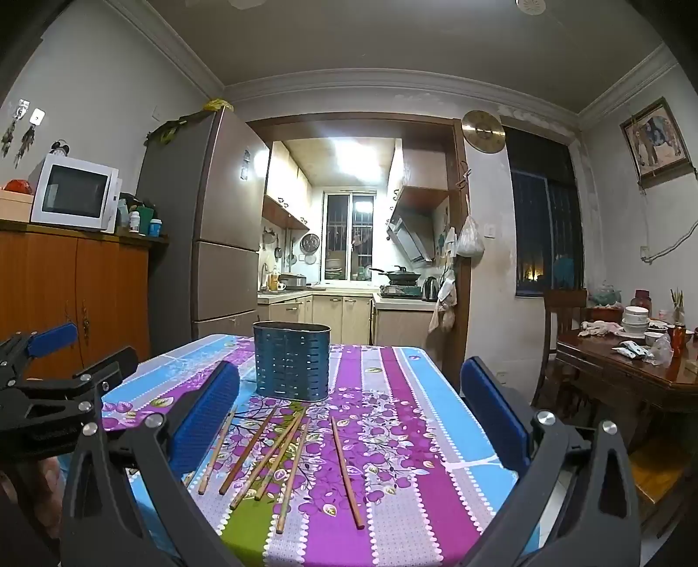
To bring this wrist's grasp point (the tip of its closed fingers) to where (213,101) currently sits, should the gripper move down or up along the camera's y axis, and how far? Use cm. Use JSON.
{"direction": "up", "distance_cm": 100.8}

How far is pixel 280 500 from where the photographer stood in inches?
8.45

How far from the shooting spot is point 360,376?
0.620 meters

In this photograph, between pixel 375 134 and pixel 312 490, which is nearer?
pixel 312 490

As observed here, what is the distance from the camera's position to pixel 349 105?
1.584 meters

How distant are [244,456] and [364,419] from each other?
21.0 cm

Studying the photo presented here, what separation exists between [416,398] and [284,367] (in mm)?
266

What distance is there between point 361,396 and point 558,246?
202.1cm

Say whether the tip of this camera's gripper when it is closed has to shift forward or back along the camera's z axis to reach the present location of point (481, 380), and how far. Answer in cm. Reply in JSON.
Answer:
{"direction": "back", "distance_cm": 4.1}

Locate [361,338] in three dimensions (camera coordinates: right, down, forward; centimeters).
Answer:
(14.7, 62.7, 336.9)

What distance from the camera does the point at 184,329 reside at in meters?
1.024

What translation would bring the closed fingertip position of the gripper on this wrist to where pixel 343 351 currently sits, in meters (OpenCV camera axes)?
(-0.021, 0.161, 0.705)

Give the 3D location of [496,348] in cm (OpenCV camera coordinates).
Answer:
(97.3, 39.8, 156.3)

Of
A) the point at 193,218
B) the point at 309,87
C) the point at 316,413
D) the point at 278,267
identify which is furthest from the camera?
the point at 278,267

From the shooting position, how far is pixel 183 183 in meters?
1.023

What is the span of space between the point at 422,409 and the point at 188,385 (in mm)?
477

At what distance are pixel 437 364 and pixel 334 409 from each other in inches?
63.95

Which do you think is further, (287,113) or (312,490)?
(287,113)

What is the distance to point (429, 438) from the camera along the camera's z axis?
34.9 centimetres

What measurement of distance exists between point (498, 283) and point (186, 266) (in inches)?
69.57

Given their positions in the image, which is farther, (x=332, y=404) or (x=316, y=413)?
(x=332, y=404)

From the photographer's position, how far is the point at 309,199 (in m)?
3.639

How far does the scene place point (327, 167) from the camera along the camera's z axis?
310.6 centimetres

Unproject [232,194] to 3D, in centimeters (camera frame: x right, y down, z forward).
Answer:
(-59.4, -47.6, 120.4)

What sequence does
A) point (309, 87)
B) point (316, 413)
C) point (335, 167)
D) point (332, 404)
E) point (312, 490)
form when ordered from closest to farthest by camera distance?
1. point (312, 490)
2. point (316, 413)
3. point (332, 404)
4. point (309, 87)
5. point (335, 167)

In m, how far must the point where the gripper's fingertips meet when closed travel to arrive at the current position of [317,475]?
0.238

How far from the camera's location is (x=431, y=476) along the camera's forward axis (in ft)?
0.852
